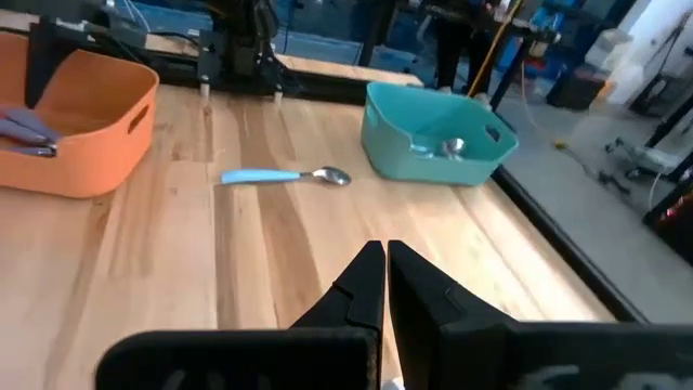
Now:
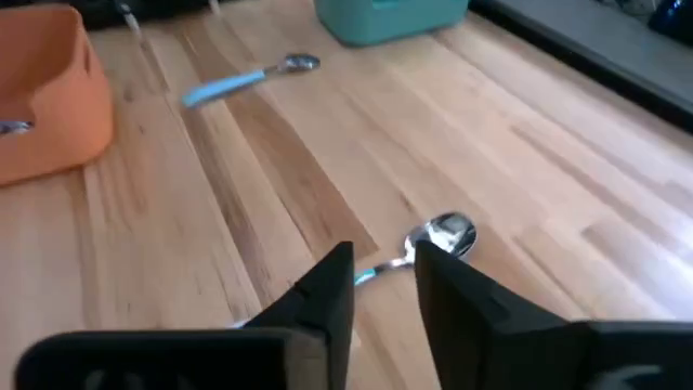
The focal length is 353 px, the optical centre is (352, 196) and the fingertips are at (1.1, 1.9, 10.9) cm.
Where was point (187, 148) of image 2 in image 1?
[208, 221]
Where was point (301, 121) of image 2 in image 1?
[316, 232]
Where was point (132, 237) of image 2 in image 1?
[126, 293]
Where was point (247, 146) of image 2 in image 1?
[261, 236]
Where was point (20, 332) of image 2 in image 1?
out of view
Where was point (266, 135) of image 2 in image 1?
[281, 232]
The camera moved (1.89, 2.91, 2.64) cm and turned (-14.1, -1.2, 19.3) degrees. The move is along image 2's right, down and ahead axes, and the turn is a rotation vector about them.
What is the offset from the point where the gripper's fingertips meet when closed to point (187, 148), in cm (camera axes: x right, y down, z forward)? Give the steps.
Same point in image 1: (208, 221)
Lens distortion: small
Without the rotation = (208, 221) rotated by (14.1, 1.2, -19.3) degrees = (219, 180)
Parallax in x = 219 − 187 = 32 px
Pixels from centre = 219 − 352 = -133 px
Depth = (focal length × move right − pixels from centre × move ahead) ÷ parallax = (353 × 1.89 − (-133) × 2.64) ÷ 32 = (667.17 − (-351.12)) ÷ 32 = 1018.29 ÷ 32 = 31.8 cm
Right of the camera = (x − centre x) × depth ÷ focal length = (187 − 352) × 31.8 ÷ 353 = -14.9 cm
Down from the camera = (y − centre y) × depth ÷ focal length = (148 − 196) × 31.8 ÷ 353 = -4.3 cm
Offset = (right, down, depth) − fingertips = (-14.9, -4.3, 31.8) − (1.1, 1.9, 10.9) = (-16.0, -6.2, 20.9) cm
Would closing now pinch that exact spot? no
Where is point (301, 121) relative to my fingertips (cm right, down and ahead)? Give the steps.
Same point in image 1: (316, 232)
Lens distortion: small
Without the rotation = (316, 232) rotated by (14.1, 1.2, -19.3) degrees = (323, 155)
Parallax in y = 155 − 121 = 34 px
Pixels from centre = 155 − 196 = -41 px
Depth = (focal length × move down − pixels from centre × move ahead) ÷ parallax = (353 × 2.91 − (-41) × 2.64) ÷ 34 = (1027.23 − (-108.24)) ÷ 34 = 1135.47 ÷ 34 = 33.4 cm
Right of the camera = (x − centre x) × depth ÷ focal length = (301 − 352) × 33.4 ÷ 353 = -4.8 cm
Down from the camera = (y − centre y) × depth ÷ focal length = (121 − 196) × 33.4 ÷ 353 = -7.1 cm
Offset = (right, down, depth) − fingertips = (-4.8, -7.1, 33.4) − (1.1, 1.9, 10.9) = (-5.9, -9.0, 22.5) cm
Would closing now pinch that exact spot? no
